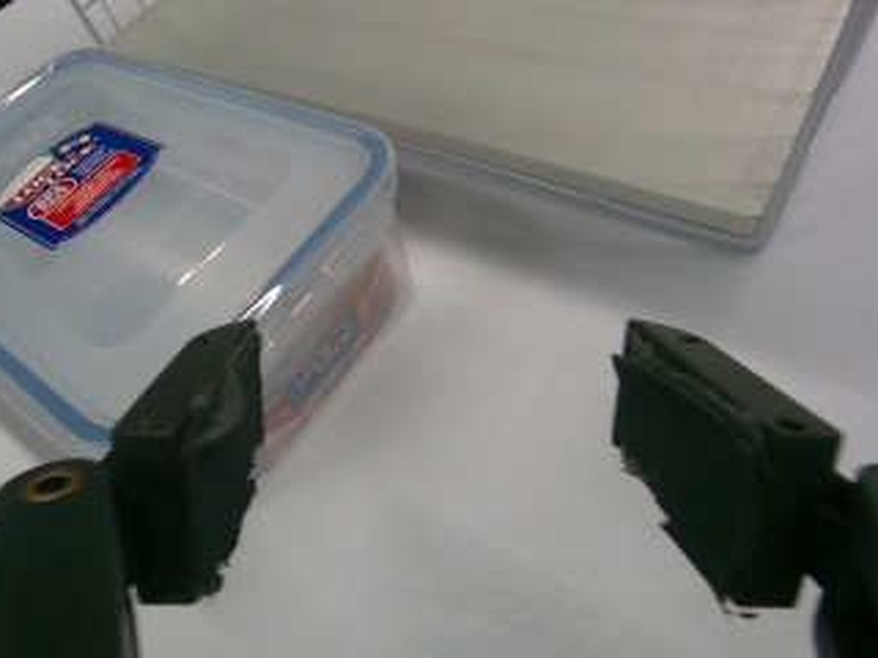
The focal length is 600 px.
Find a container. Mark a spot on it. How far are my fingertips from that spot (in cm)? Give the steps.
Where the fingertips would meet: at (435, 363), depth: about 11.2 cm
Container: at (149, 206), depth: about 19.1 cm
Ahead = object depth - fingertip depth = 19.1 - 11.2 = 7.9 cm
Right of the fingertips: about -8.5 cm
Down from the fingertips: about -4.6 cm
Total distance = sqrt(ahead^2 + right^2 + down^2) = sqrt(7.9^2 + (-8.5)^2 + (-4.6)^2) = 12.5 cm
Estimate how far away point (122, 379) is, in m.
0.159
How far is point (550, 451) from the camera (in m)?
0.192
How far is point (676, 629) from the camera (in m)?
0.159
